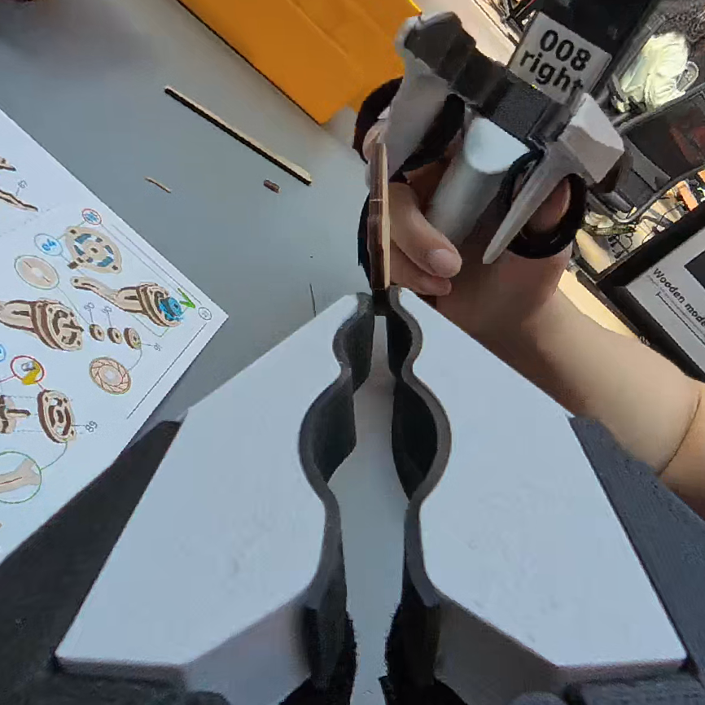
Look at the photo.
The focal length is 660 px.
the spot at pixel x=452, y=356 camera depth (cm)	11
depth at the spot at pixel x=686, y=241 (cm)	75
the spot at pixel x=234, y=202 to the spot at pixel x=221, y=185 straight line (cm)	1
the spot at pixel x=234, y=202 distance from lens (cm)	34
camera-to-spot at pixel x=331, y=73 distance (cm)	42
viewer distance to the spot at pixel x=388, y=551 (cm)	28
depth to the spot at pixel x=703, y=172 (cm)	302
